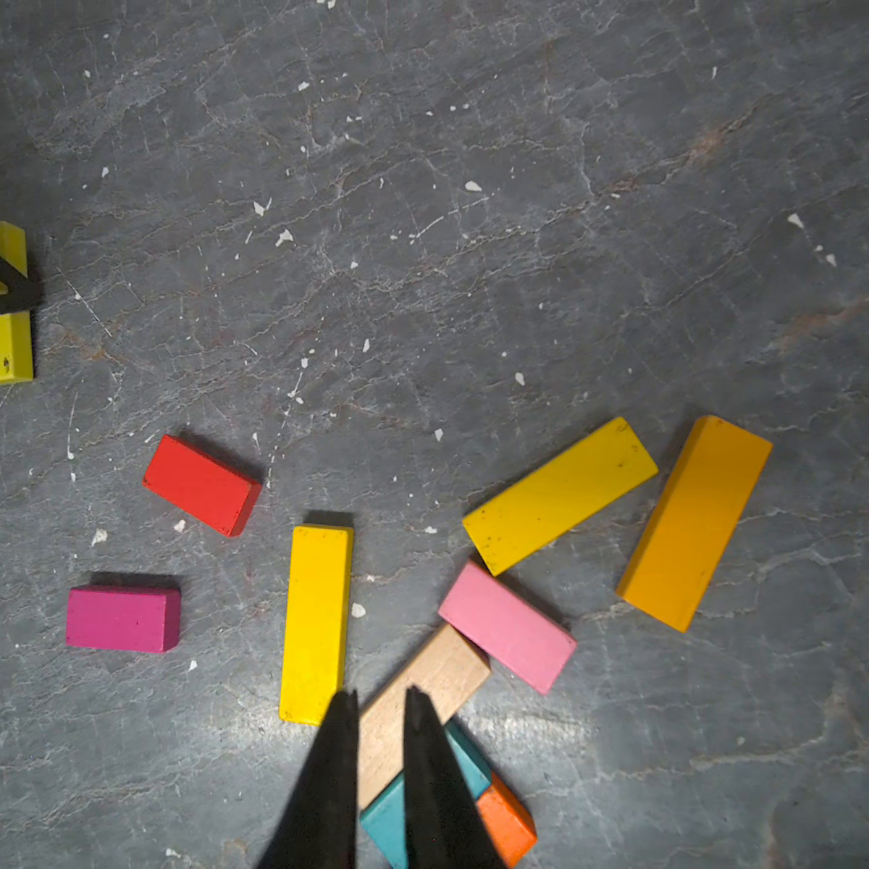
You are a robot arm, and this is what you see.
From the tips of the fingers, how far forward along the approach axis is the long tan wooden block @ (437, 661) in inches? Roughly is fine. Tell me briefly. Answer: Close to 4 in.
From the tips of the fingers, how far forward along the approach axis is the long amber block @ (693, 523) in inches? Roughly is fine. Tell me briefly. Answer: Close to 5 in.
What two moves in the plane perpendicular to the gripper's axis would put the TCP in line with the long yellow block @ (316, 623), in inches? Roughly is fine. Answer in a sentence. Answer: It's 2 in left and 4 in down.
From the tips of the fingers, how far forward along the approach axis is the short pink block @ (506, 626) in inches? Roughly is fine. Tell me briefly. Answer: Close to 4 in.
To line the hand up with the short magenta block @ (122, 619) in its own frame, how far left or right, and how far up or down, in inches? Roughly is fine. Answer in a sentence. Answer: Shift 6 in left and 4 in down.
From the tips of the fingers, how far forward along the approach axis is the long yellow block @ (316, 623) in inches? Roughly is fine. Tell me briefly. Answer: Close to 5 in.
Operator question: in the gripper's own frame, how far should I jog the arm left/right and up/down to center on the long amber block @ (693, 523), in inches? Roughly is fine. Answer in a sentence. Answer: Go 5 in right and 2 in down.
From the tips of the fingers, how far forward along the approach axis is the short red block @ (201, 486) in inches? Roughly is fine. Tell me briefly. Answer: Close to 6 in.
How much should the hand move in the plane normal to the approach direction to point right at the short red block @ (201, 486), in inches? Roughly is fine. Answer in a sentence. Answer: To line the gripper up with the short red block @ (201, 486) in its own frame, it should move 4 in left and 2 in down.
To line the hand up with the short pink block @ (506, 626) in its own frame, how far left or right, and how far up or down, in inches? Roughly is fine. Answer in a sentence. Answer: It's 2 in right and 4 in down in the gripper's frame.
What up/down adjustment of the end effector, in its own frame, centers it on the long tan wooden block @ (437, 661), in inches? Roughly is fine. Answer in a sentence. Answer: You'd move 4 in down.
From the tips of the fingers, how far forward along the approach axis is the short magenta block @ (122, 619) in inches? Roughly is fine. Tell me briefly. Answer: Close to 5 in.
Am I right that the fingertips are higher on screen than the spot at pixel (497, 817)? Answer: Yes.
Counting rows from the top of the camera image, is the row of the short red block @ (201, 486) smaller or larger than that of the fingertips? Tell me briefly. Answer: The row number is smaller for the short red block @ (201, 486).
